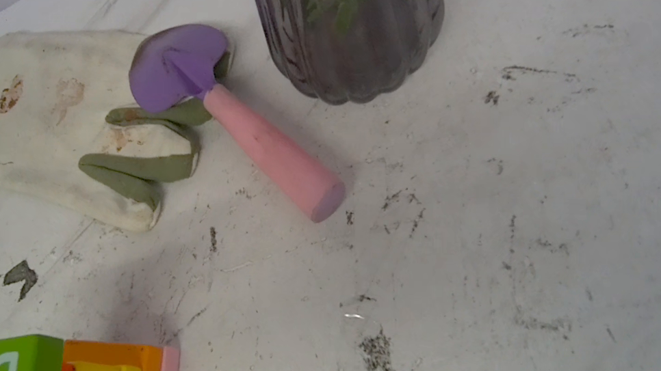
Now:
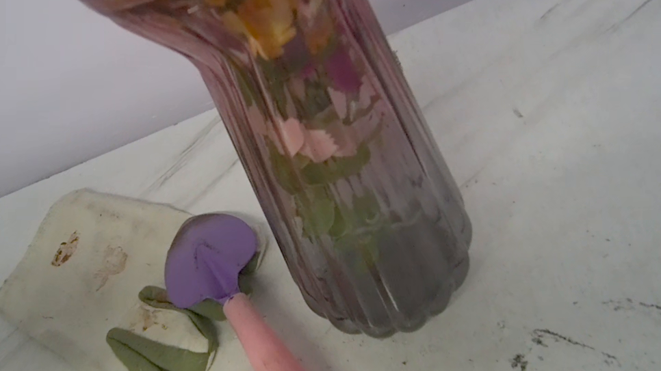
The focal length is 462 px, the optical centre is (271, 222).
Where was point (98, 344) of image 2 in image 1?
[70, 173]
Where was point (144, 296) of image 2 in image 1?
[112, 119]
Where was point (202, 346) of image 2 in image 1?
[184, 148]
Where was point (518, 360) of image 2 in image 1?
[490, 96]
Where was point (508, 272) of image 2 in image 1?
[477, 25]
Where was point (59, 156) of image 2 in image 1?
out of view
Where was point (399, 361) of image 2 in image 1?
[381, 121]
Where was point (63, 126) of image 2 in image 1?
out of view
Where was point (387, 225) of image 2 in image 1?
out of view
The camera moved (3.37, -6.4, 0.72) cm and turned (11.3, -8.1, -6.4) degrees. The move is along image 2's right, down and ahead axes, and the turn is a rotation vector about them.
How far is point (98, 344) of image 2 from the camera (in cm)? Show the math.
In image 1: (70, 173)
Lens distortion: small, but non-square pixels can throw off triangulation
Depth ~ 34.5 cm
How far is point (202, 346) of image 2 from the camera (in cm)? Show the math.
In image 1: (184, 148)
Lens distortion: small, but non-square pixels can throw off triangulation
Depth ~ 29.9 cm
